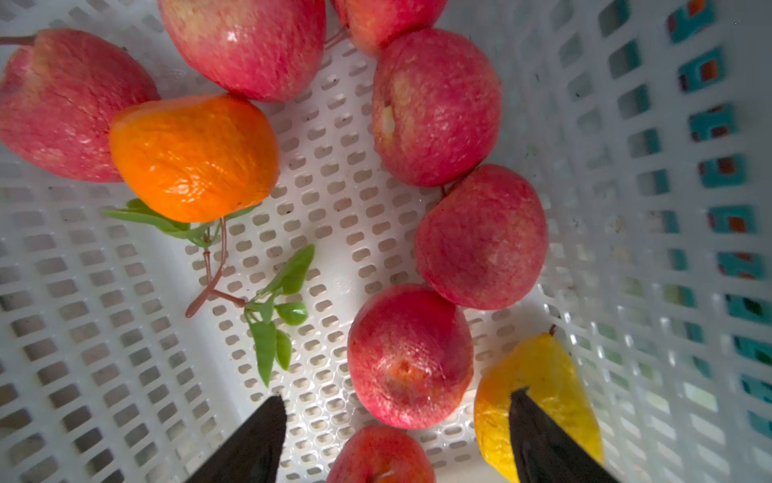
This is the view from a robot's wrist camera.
Query: the depth at the small red apple at x=438, y=86 (centimeters)? Return JSON.
Result: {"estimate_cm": 9.0}
Query: To pick up the small red apple at x=438, y=86, how wide is it across (centimeters)? Return JSON.
Result: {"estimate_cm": 5.0}
Query: How long would a straight line from the small red apple at x=438, y=86 to the yellow fruit at x=537, y=366 be (centimeters)? Return JSON.
Result: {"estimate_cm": 11.9}
